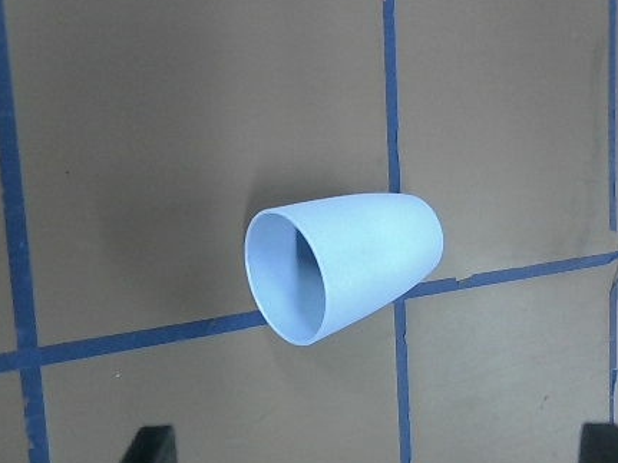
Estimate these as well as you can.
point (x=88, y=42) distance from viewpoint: 14 inches
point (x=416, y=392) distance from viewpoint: 19 inches
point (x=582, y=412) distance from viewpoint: 23 inches
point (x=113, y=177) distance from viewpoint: 14 inches
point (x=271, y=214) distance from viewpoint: 15 inches
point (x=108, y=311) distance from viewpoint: 14 inches
